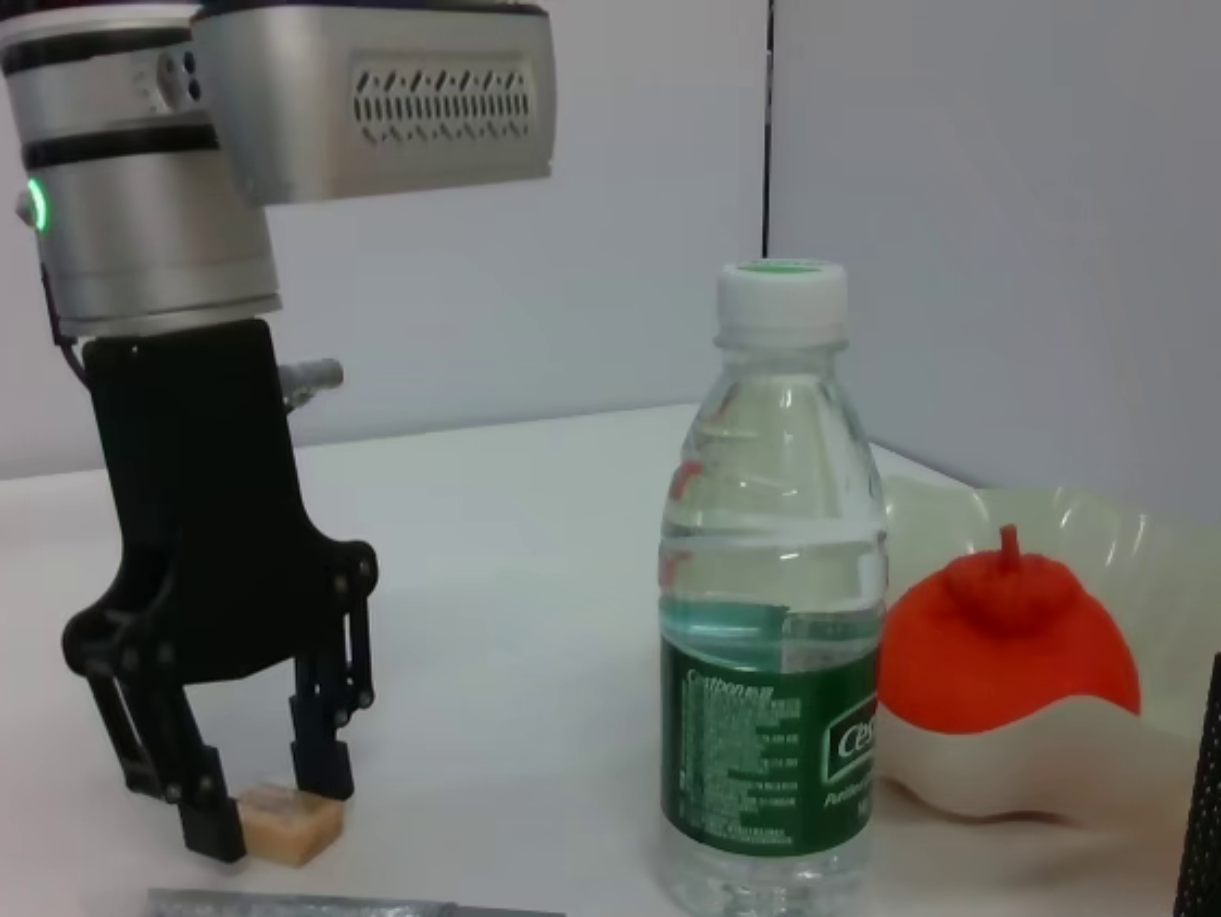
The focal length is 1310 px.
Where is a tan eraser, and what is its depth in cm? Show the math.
Location: (292, 826)
Endpoints: (280, 865), (295, 789)
Size in the image = sqrt((295 - 280)**2 + (865 - 789)**2) = 77 px
Actual size ~ 2.3 cm
Depth = focal length * actual size / size in the image = 1310 * 2.3 / 77 = 39.1 cm
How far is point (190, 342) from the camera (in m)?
0.322
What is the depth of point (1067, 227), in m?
0.651
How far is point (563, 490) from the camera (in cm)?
73.3
